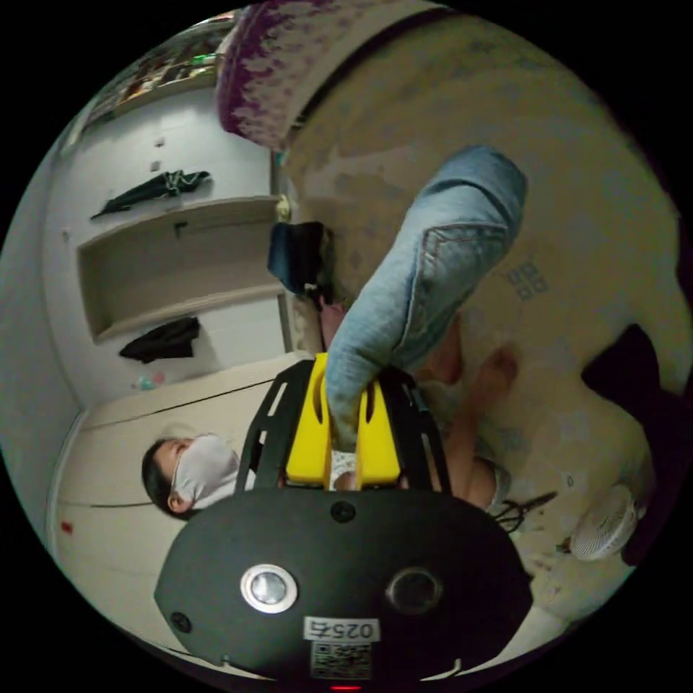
Prompt: i need the depth for point <312, 304>
I need it in m.
Response: 0.873m.

Prompt: What's the z-distance of point <299, 232> from the camera? I need it in m.
Response: 0.707m.

Prompt: Compute the norm of the vector from point <312, 304> to point <299, 232>. I need it in m.
Response: 0.310m.

